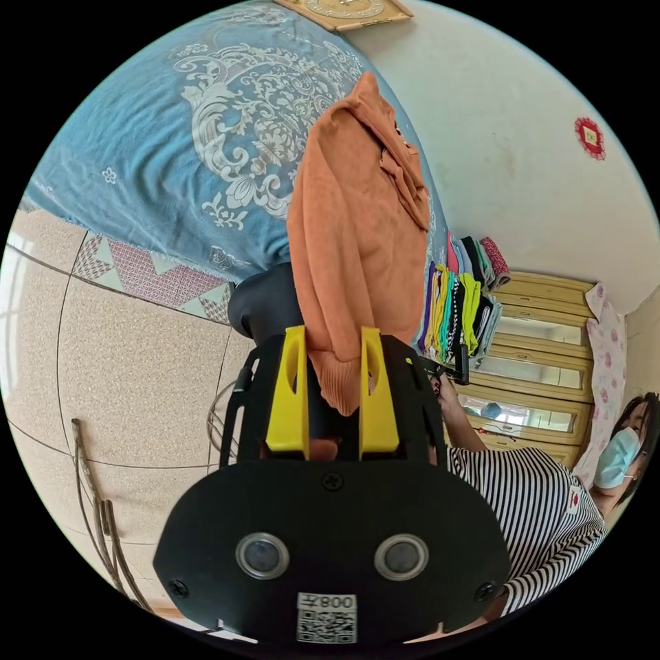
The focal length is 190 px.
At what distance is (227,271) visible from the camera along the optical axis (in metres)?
0.47

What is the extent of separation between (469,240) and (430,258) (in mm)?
978

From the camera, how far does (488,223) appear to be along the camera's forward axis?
1.29 meters

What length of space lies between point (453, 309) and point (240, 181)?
3.538 feet

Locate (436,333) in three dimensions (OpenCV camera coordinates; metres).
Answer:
(0.555, -0.008, 0.947)

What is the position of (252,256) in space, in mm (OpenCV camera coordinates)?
(-166, -162, 364)

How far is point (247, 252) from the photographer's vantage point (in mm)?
345

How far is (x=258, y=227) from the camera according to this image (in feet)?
0.87

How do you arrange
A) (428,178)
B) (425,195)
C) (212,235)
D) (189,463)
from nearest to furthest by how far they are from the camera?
(212,235)
(425,195)
(189,463)
(428,178)

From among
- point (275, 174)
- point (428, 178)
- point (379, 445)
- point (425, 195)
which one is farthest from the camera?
point (428, 178)

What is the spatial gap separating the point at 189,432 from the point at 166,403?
0.22m

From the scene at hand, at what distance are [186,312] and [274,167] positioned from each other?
788 millimetres

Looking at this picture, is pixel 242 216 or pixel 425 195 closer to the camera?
pixel 242 216

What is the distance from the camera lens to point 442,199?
50.56 inches

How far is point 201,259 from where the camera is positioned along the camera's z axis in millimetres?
375

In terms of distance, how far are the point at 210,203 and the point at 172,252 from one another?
19.8cm

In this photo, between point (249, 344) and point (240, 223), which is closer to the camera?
point (240, 223)

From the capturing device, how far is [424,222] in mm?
725

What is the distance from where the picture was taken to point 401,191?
548 millimetres

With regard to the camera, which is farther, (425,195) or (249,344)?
(249,344)

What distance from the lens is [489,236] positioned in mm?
1438

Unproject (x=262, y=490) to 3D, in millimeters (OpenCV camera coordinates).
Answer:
(-21, 46, 43)

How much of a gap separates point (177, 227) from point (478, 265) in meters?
2.05
